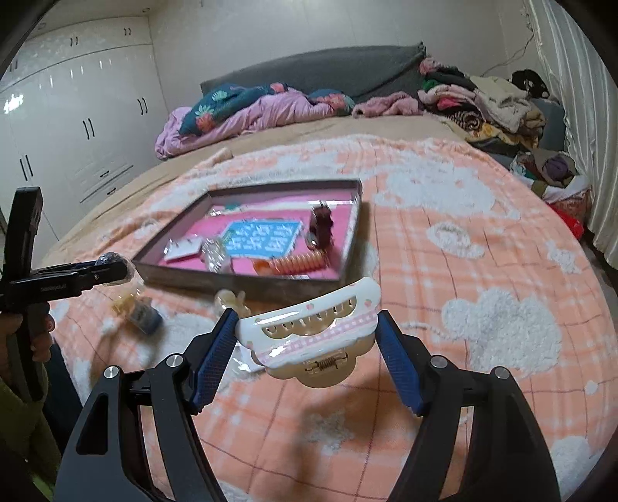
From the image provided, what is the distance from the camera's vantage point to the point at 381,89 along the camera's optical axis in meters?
1.526

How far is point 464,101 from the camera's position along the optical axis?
1.012 metres

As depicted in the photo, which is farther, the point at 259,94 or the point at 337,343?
the point at 259,94

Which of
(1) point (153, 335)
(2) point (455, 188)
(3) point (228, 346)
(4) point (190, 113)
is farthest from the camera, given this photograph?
(4) point (190, 113)

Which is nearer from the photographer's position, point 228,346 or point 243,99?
point 228,346

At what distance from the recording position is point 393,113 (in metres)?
1.173

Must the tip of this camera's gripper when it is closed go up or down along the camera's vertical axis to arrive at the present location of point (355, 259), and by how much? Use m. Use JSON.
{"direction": "up", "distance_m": 0.030}

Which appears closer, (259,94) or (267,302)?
(267,302)

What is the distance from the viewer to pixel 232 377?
17.9cm

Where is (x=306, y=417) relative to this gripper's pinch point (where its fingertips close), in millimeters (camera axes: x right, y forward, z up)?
(-2, 13, -82)

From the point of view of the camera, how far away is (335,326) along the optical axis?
10.6 cm

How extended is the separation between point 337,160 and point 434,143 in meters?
0.323

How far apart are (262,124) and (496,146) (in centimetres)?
155.5

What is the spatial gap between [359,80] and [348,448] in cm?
214.1

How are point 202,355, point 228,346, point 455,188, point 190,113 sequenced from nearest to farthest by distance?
point 202,355 < point 228,346 < point 455,188 < point 190,113

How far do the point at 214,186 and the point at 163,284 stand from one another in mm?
352

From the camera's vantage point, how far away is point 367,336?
0.102m

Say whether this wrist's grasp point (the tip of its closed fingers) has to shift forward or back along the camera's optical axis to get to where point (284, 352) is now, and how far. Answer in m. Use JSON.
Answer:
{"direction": "back", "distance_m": 0.030}

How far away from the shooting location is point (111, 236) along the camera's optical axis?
45.8 cm

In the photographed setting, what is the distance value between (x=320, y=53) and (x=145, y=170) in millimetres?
2209

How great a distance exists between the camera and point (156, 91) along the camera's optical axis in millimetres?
1957

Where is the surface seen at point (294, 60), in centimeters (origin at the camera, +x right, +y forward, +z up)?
(-10.9, 158.8, 172.4)

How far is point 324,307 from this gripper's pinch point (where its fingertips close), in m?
0.022

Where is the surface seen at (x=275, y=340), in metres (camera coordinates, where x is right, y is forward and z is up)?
(-0.014, 0.104, -0.040)

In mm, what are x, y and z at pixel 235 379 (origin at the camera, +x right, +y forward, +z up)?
(-61, 177, -108)

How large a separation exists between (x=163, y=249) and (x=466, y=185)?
0.553 metres

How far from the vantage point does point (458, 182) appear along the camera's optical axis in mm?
377
